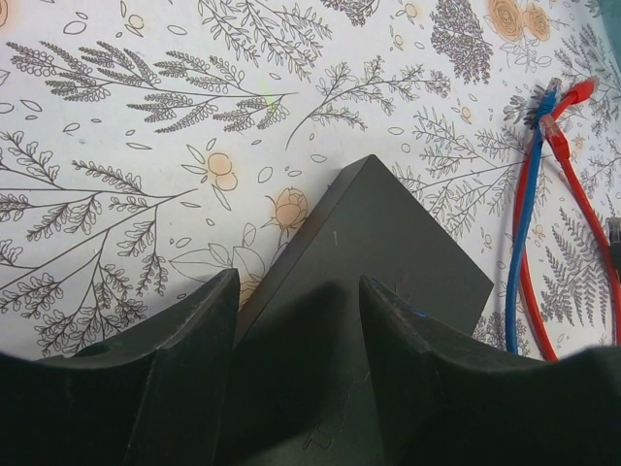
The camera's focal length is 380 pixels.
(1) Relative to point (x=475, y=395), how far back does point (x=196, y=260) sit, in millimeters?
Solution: about 108 millimeters
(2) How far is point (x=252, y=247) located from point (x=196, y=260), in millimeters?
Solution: about 25 millimeters
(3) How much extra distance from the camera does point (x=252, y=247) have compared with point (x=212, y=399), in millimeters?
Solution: about 67 millimeters
